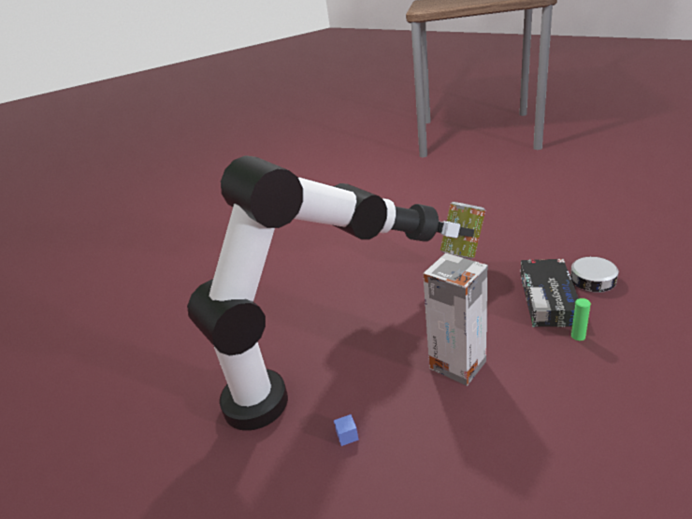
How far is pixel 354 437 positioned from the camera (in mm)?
742

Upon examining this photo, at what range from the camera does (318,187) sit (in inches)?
30.12

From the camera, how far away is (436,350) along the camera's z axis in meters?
0.813

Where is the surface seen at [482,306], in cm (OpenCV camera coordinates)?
(21.5, 7.4, 76.5)

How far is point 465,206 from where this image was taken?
38.82 inches

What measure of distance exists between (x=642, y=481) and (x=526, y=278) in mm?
418

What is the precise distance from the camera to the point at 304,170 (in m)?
1.738

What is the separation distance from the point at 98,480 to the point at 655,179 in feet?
4.808

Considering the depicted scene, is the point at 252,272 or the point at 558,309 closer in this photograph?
the point at 252,272

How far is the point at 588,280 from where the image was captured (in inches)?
37.26

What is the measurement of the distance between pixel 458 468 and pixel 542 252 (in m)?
0.591

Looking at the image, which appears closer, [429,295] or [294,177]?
[294,177]

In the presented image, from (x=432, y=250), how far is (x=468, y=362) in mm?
433

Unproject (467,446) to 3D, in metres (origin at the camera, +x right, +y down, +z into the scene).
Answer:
(0.177, 0.273, 0.712)

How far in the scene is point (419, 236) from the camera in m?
0.947

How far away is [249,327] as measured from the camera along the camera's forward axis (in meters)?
0.710

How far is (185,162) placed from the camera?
2002 millimetres

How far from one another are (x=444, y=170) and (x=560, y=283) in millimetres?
721

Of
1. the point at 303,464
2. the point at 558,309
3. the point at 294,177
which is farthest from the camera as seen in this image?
the point at 558,309

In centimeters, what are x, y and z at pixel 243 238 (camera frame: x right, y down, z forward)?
(-14.2, -2.9, 67.7)

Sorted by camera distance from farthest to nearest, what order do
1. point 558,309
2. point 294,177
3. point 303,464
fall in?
1. point 558,309
2. point 303,464
3. point 294,177

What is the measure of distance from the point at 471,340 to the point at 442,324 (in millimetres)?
52
